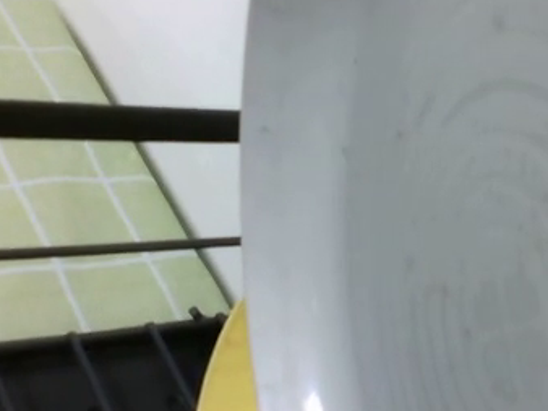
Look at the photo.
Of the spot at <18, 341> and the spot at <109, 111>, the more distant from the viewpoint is the spot at <18, 341>.
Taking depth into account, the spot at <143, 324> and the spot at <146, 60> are 174mm apart.
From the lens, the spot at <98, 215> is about 409mm away.
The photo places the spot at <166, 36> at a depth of 494mm.
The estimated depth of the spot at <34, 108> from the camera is 259mm.
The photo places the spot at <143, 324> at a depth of 376mm.
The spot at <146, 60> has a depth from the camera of 504mm.
